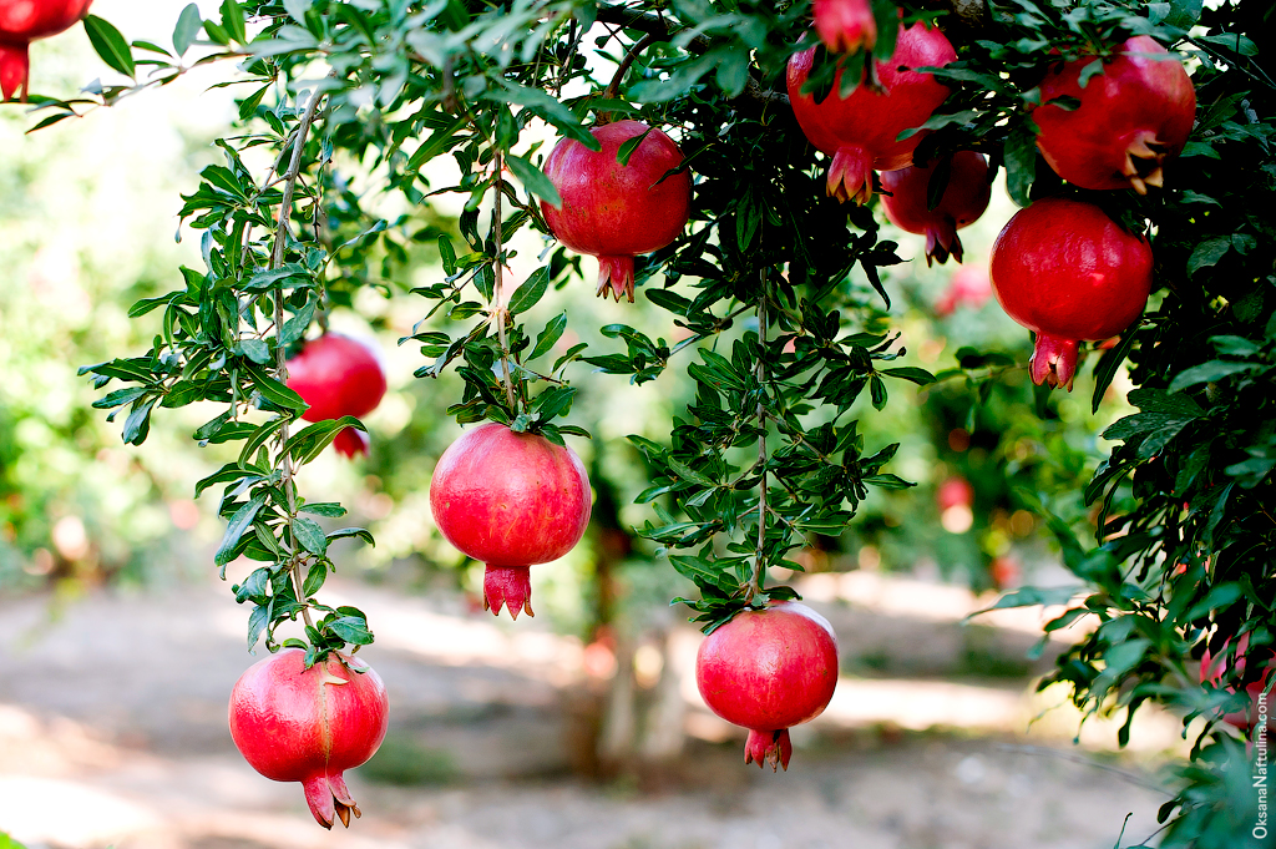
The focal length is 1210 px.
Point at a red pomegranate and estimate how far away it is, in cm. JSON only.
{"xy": [510, 506], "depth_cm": 68.5}
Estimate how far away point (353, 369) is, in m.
0.926
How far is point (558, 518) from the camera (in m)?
0.704
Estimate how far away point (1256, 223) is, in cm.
65.2
